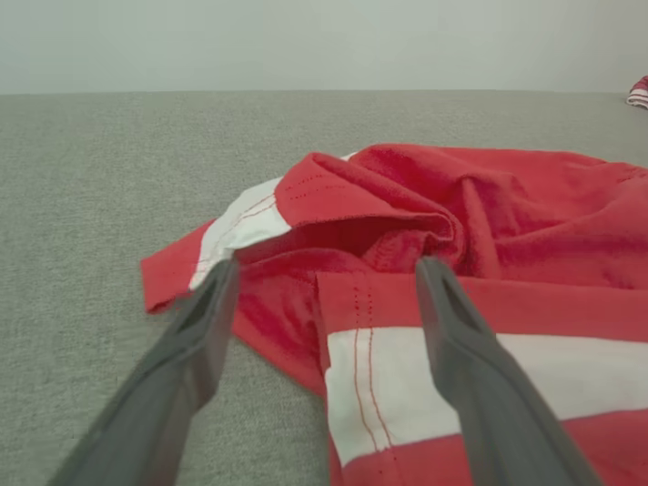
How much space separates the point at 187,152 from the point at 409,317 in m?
0.18

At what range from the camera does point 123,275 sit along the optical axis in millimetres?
193

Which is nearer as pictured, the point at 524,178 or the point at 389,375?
the point at 389,375

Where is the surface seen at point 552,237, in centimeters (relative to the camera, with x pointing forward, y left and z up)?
(20.8, -10.7, 0.3)

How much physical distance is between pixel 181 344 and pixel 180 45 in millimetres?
497

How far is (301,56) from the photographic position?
543 mm

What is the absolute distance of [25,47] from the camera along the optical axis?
45.0 cm

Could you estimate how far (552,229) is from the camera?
0.689 ft

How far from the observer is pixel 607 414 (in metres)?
0.14

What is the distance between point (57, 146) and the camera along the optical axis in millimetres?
267

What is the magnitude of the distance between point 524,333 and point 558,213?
3.87 inches

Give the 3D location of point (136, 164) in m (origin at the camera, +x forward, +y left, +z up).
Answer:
(0.258, 0.110, 0.046)

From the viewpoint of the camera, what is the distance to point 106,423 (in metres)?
0.07

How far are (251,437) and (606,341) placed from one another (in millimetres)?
130

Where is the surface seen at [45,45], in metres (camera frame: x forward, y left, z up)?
(0.454, 0.297, 0.210)

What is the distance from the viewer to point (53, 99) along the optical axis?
1.074 ft

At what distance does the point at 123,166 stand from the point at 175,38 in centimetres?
30.2

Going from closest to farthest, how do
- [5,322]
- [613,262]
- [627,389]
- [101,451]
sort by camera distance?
[101,451]
[627,389]
[5,322]
[613,262]

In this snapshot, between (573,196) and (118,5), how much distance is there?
468mm

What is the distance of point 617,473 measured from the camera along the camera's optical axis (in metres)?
0.14

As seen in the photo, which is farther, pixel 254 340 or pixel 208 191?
pixel 208 191

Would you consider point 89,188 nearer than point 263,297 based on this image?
No

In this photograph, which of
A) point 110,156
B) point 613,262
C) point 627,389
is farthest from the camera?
point 110,156
